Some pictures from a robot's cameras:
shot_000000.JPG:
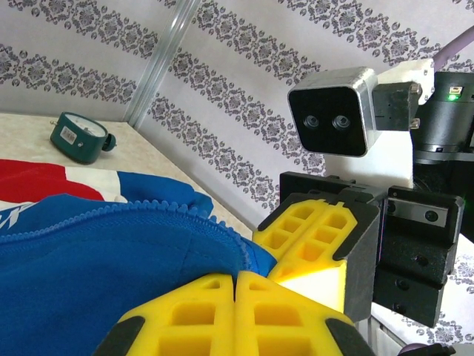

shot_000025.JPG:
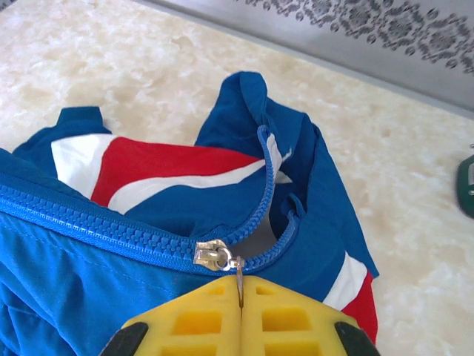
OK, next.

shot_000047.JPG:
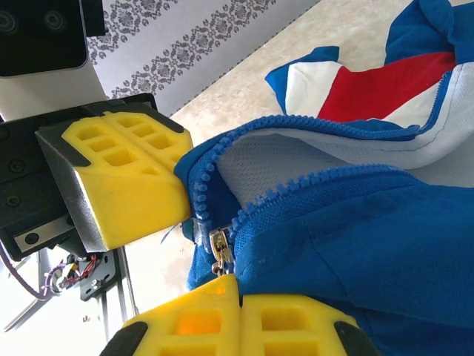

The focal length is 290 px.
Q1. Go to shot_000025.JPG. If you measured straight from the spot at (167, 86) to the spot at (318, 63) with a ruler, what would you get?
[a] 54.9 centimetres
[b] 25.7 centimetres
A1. b

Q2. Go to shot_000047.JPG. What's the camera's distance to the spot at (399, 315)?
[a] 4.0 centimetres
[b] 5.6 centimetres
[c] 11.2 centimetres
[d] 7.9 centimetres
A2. d

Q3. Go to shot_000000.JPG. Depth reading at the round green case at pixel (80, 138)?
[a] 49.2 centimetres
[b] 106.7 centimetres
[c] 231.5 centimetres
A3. a

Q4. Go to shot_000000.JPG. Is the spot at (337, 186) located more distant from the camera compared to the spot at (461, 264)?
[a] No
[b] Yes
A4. a

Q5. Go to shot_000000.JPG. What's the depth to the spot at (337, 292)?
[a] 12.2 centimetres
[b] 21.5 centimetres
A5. a

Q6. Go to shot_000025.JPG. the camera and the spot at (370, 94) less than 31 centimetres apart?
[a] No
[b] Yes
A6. a

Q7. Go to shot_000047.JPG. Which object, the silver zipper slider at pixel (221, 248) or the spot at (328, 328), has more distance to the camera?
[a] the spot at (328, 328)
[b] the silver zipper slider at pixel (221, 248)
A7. b

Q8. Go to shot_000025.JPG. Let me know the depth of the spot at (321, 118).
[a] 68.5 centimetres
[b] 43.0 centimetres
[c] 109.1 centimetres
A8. b

